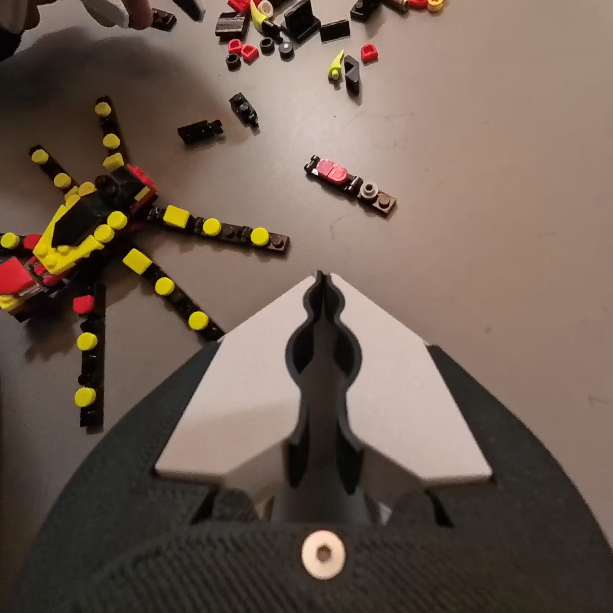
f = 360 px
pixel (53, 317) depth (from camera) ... 18.0 cm
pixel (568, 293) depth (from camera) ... 13.5 cm
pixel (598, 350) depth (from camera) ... 12.8 cm
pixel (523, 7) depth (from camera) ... 17.4 cm
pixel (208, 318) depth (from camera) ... 15.8 cm
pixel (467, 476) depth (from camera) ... 6.2 cm
